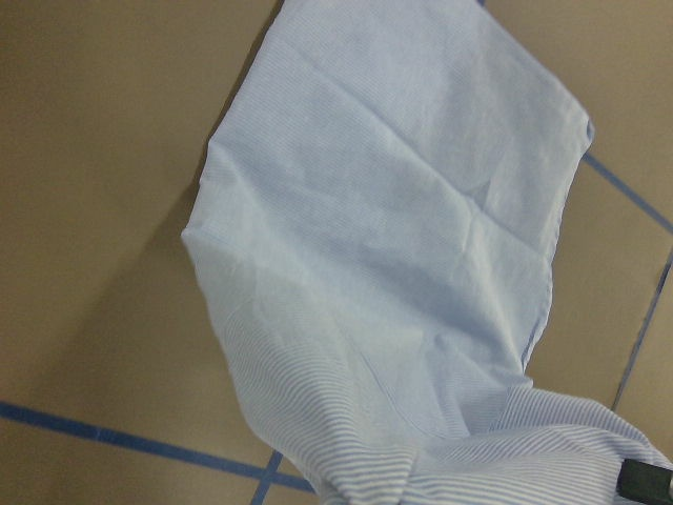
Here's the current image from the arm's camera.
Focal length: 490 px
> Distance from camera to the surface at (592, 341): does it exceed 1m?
No
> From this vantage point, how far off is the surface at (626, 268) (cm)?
Estimated at 56.4cm.
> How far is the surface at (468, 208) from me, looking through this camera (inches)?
Close to 17.1in.
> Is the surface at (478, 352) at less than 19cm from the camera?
No
